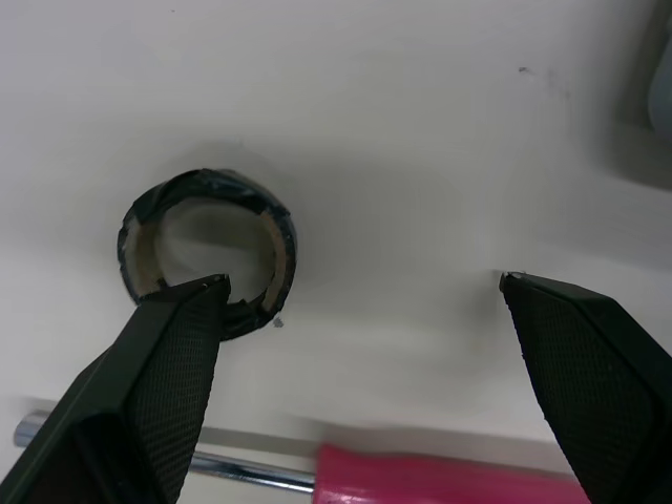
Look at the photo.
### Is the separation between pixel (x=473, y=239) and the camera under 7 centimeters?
nope

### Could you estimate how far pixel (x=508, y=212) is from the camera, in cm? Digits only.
10.4

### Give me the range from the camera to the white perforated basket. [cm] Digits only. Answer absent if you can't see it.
absent

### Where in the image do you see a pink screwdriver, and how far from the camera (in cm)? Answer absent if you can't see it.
(x=441, y=475), 11.3 centimeters

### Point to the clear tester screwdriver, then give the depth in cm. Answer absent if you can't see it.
absent

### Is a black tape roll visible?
yep

